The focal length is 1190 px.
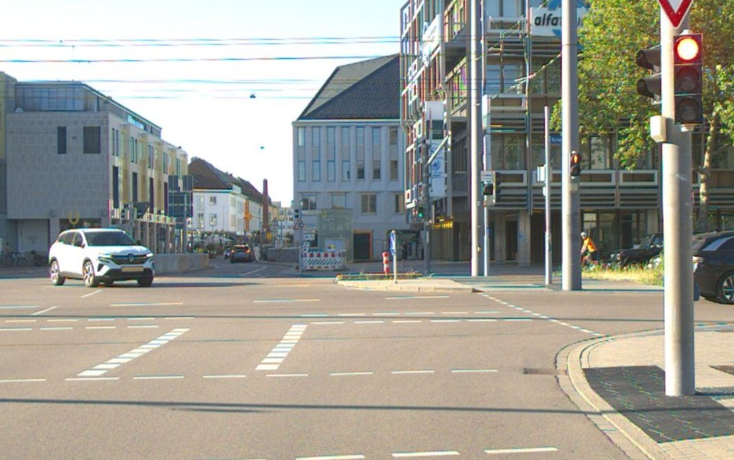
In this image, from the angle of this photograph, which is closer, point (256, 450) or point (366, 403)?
point (256, 450)

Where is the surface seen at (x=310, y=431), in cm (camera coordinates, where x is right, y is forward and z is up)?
(-44, 928, -150)

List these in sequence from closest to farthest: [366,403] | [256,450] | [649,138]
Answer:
[256,450]
[366,403]
[649,138]

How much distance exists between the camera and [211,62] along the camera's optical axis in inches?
1448

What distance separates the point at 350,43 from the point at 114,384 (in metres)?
23.3

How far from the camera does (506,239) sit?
244ft

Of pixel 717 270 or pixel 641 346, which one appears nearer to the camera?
pixel 641 346

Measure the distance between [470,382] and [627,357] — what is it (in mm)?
3038

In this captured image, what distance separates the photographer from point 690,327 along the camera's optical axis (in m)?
19.0

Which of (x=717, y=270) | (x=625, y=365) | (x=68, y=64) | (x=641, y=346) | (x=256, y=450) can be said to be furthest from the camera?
(x=68, y=64)

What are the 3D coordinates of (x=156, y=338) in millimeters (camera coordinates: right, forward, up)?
(-3113, 17799, -1534)

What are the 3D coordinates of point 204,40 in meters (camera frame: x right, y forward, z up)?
(-4.60, 33.98, 5.10)

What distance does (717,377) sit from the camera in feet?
40.4

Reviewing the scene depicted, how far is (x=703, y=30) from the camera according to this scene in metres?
55.4

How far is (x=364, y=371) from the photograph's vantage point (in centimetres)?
1319

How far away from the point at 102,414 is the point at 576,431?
398 centimetres

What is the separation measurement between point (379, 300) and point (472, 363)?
1202 centimetres

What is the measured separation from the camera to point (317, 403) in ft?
35.3

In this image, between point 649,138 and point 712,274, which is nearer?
point 712,274

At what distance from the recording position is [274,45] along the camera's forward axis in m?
34.3

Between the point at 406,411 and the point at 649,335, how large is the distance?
8.50 meters

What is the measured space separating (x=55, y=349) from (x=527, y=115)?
51679 millimetres

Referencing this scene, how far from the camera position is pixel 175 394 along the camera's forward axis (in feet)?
37.3
